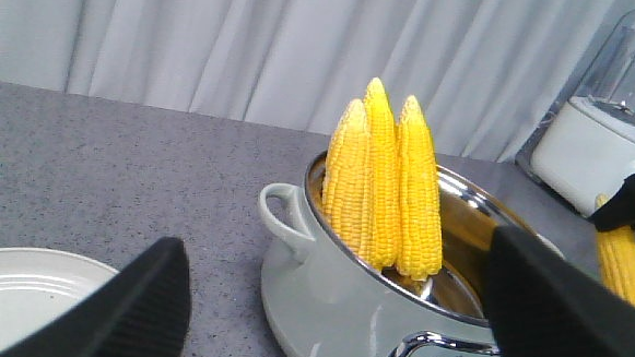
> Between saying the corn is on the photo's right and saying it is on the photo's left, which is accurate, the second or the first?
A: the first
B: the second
A
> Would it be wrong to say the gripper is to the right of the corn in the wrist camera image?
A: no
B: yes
B
